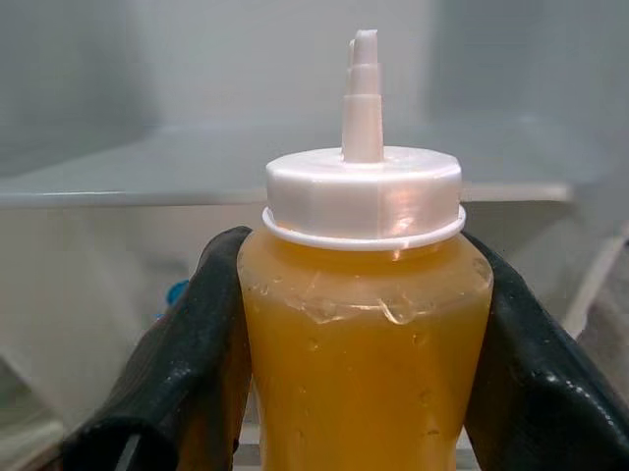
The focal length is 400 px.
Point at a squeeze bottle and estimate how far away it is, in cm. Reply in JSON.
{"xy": [368, 289], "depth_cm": 5.7}
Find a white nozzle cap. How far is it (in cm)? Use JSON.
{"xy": [366, 195], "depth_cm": 5.7}
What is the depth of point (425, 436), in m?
0.065
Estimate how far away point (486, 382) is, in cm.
6.5
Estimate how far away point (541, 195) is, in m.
0.167
